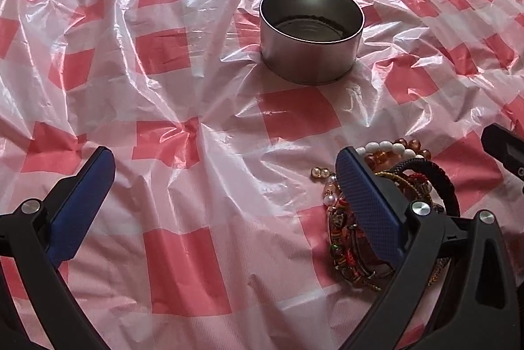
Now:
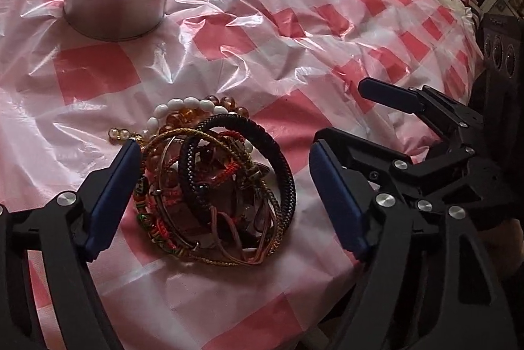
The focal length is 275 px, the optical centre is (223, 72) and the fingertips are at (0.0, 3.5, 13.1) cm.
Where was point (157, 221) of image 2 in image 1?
[347, 251]
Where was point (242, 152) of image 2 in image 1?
[426, 194]
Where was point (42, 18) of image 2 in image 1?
[242, 62]
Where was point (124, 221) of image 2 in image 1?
[316, 249]
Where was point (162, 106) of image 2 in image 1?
[361, 149]
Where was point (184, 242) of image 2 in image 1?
[363, 270]
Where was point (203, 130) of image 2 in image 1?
[398, 173]
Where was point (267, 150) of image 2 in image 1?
[443, 191]
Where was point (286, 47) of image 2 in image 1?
[463, 88]
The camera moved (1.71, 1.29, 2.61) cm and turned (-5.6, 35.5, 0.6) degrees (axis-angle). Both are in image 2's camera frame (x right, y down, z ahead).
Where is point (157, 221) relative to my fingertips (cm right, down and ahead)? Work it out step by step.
In image 1: (347, 251)
Lens distortion: too large to triangulate
Depth: about 11.5 cm
Right of the camera: about -3.1 cm
Down from the camera: about 7.1 cm
Offset = (right, down, depth) - fingertips = (-3.1, 7.1, 11.5) - (0.0, 3.5, 13.1) = (-3.1, 3.6, -1.6) cm
Between the fingers? no
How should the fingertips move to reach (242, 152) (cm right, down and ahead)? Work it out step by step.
In image 1: (426, 194)
Lens distortion: too large to triangulate
Depth: about 13.9 cm
Right of the camera: about 1.0 cm
Down from the camera: about 4.2 cm
Offset = (right, down, depth) - fingertips = (1.0, 4.2, 13.9) - (0.0, 3.5, 13.1) = (1.0, 0.7, 0.8) cm
Between the fingers? maybe
